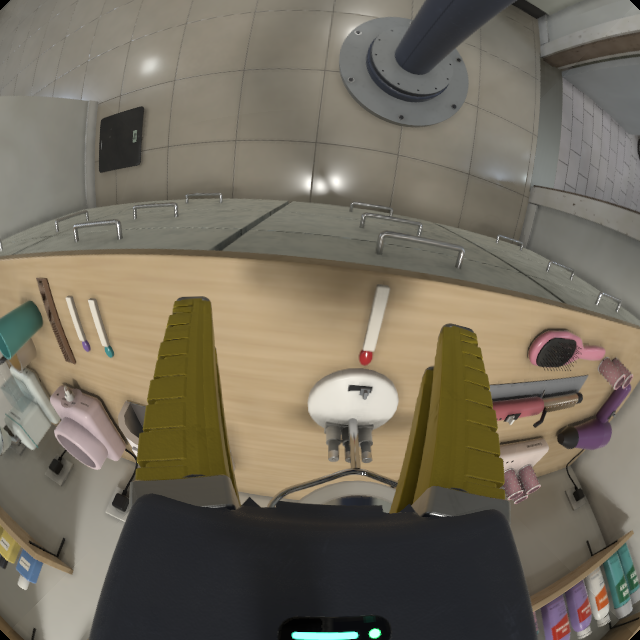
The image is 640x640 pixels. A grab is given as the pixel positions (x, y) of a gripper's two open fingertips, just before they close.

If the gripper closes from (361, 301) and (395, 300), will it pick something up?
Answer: Yes

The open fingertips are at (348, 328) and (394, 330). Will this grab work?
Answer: Yes

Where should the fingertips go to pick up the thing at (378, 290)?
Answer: [[350, 323], [392, 332]]

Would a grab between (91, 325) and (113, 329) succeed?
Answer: Yes

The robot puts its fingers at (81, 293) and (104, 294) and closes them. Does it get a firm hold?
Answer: No

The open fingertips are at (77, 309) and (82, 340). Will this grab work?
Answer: No

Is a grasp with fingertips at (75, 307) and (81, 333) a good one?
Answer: No

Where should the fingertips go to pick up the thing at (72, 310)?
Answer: [[68, 315], [88, 327]]

